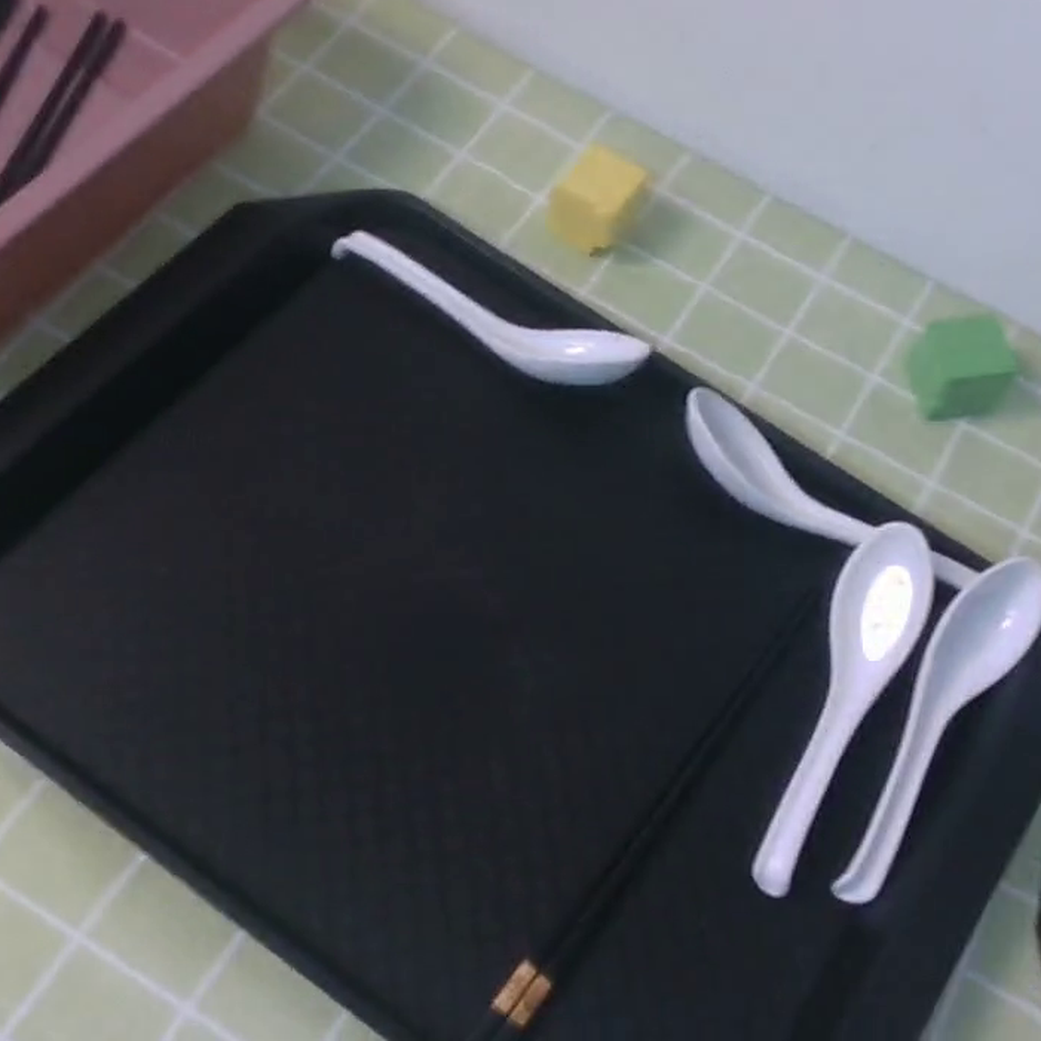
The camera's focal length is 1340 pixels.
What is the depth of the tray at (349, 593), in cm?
55.1
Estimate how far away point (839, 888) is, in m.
0.504
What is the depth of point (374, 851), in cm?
49.2
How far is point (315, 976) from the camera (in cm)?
47.0
